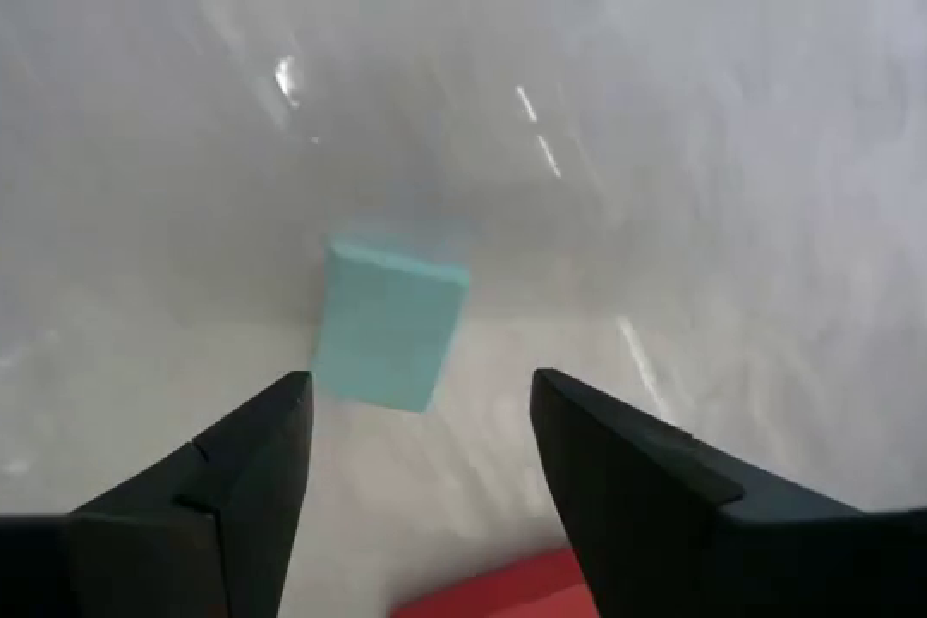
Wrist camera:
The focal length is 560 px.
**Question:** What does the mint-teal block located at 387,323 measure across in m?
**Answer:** 0.030m.

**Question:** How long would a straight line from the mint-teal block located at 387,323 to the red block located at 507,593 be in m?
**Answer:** 0.083m.

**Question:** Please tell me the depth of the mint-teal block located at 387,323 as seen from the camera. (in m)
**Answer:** 0.132m.

